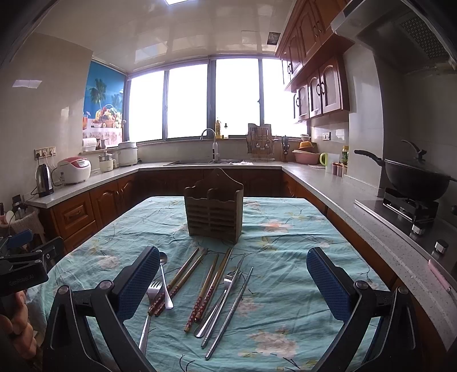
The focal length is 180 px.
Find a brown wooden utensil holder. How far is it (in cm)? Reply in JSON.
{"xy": [213, 214], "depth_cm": 43.4}
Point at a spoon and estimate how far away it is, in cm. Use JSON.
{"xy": [168, 301], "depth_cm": 24.2}
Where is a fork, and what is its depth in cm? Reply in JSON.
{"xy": [150, 303], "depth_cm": 23.3}
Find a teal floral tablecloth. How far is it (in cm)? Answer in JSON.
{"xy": [286, 286], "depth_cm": 28.2}
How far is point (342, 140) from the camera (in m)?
1.24
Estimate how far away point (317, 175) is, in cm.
104.9
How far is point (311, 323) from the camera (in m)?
0.19
